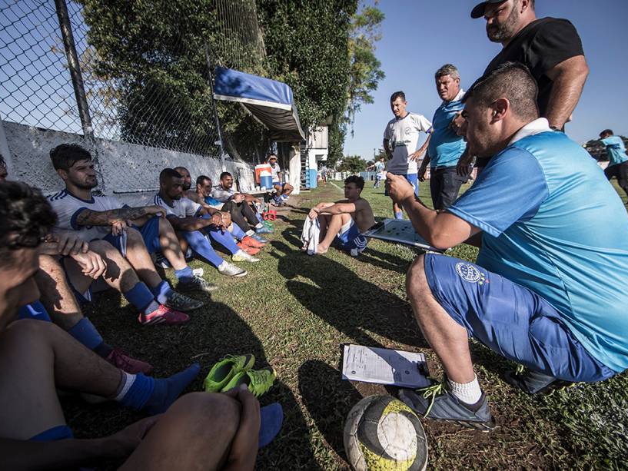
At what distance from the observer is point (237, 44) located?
7.75 m

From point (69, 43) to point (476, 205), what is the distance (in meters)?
4.58

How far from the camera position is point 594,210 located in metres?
1.28

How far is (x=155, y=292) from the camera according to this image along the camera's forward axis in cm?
258

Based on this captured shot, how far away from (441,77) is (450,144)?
3.13 feet

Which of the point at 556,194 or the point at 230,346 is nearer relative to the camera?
the point at 556,194

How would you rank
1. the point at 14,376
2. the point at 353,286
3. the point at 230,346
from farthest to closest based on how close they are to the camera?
the point at 353,286, the point at 230,346, the point at 14,376

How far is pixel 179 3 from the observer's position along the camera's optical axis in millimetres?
5447

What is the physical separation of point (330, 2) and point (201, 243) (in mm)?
12357

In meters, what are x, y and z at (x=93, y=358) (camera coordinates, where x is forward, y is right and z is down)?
(1.32, -1.14, 0.64)

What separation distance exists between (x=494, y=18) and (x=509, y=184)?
2169 millimetres

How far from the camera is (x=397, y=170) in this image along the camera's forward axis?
5685mm

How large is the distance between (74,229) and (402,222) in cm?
489

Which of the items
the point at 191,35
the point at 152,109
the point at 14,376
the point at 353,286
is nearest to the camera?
the point at 14,376

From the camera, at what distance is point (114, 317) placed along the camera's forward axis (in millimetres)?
2473

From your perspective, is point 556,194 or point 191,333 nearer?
point 556,194

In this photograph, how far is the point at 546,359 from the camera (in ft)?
4.21

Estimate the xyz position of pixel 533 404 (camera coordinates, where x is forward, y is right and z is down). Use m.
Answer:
(1.57, 1.31, 1.01)

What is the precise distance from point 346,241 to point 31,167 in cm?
396

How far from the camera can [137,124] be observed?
419 cm

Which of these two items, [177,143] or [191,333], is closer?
[191,333]

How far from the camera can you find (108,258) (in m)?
2.28

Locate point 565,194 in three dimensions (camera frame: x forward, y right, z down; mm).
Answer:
(1284, 1222, -201)
